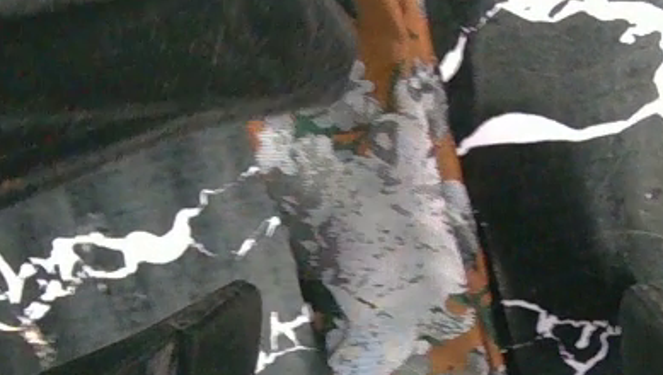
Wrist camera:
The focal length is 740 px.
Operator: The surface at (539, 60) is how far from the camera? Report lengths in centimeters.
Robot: Roughly 14.6 cm from the viewpoint.
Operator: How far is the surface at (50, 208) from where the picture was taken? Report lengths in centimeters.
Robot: Looks like 19.7 cm.
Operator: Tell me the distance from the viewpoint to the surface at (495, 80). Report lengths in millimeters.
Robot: Close to 150 mm.
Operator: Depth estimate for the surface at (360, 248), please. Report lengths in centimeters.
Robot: Approximately 13.9 cm.
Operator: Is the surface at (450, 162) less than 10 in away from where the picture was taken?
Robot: yes
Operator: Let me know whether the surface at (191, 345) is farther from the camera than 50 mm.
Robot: yes
